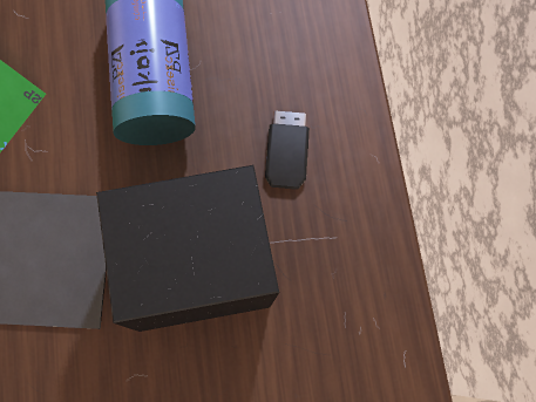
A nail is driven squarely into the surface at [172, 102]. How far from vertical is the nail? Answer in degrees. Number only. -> 34
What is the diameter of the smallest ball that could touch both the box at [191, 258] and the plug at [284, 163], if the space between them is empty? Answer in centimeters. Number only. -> 1.8
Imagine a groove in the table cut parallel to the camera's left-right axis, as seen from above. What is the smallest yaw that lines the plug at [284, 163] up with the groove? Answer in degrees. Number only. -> 85
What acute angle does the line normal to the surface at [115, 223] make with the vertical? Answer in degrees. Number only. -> 0
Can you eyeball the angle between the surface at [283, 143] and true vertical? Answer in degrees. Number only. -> 90
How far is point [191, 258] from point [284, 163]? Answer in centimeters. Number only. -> 11.8
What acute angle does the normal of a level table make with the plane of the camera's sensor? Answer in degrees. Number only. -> 75
